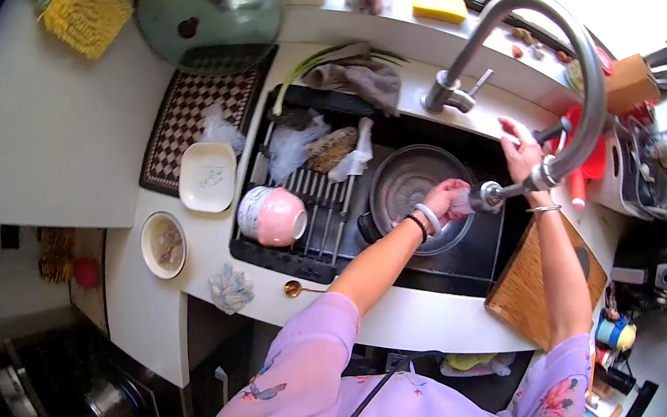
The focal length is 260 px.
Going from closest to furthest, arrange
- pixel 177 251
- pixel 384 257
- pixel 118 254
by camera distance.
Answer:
pixel 384 257, pixel 177 251, pixel 118 254

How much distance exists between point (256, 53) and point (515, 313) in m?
0.859

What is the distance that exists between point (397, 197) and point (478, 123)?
29.4 centimetres

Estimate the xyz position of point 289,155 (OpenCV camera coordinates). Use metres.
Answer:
(-0.097, -0.116, 0.555)

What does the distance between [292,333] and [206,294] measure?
33.4 centimetres

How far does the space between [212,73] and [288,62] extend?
8.20 inches

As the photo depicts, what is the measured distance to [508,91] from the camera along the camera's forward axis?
0.447 meters

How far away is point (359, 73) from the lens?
1.450ft

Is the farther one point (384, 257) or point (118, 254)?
point (118, 254)

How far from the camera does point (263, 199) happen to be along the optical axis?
48.3 centimetres

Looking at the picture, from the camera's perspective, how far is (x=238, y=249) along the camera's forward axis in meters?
0.502

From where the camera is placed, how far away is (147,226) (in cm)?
47.7

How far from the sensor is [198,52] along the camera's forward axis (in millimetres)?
551

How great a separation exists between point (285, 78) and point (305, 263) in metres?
0.391

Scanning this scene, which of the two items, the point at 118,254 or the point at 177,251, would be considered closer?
the point at 177,251

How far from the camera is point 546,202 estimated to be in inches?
16.78

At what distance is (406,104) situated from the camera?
1.566 feet

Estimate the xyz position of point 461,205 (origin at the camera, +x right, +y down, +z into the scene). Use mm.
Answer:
(251, -4, 460)

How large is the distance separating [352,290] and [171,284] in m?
0.459

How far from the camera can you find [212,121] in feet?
1.590

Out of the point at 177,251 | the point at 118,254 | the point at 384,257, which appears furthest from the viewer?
the point at 118,254

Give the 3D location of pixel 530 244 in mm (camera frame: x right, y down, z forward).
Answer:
(423, 82, 431)
